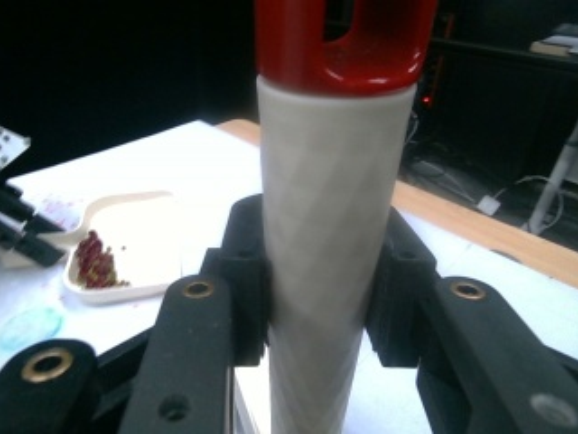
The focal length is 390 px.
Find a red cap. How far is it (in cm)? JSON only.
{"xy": [367, 64], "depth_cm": 5.8}
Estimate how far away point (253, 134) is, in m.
0.72
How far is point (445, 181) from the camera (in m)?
1.86
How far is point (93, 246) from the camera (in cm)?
41.5
